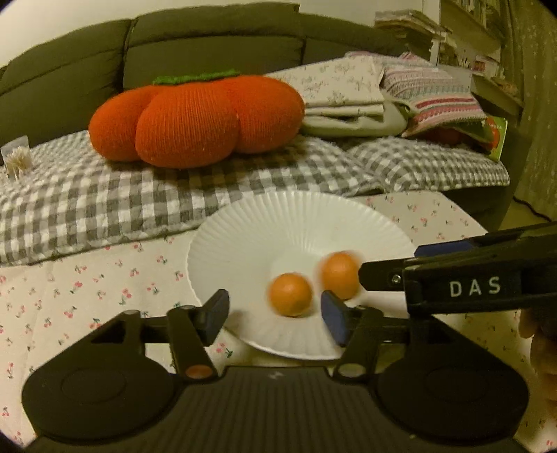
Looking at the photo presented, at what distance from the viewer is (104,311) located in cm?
20.0

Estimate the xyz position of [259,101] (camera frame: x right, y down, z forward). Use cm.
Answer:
(-2.1, -17.2, 30.5)

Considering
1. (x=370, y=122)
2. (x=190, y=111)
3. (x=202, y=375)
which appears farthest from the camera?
(x=370, y=122)

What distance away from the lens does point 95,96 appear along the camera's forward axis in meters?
0.561

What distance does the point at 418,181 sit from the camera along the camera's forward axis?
40.4cm

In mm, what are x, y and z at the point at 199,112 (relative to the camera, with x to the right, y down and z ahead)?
(-88, -142, 271)

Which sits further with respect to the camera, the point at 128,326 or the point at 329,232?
the point at 329,232

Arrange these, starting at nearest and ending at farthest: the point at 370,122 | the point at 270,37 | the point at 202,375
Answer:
the point at 202,375, the point at 370,122, the point at 270,37

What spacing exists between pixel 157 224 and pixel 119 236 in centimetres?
5.0

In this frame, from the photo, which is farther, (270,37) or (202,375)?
(270,37)

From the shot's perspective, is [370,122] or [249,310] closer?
[249,310]

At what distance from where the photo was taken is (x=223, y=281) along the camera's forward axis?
0.212 metres

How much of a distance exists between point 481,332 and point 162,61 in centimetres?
94.0

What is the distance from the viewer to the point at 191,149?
0.277 meters

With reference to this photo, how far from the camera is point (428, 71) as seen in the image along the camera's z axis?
0.527 m

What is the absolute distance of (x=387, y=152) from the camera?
0.461 m

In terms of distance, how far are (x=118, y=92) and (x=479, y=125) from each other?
1078 millimetres

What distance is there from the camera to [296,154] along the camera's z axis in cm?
39.0

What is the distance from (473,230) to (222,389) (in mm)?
410

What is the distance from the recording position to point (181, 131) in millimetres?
264

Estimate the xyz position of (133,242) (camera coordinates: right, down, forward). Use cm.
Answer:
(-16.9, 0.9, 27.6)

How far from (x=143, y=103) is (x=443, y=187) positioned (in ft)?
1.767

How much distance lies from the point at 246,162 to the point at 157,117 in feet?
0.467
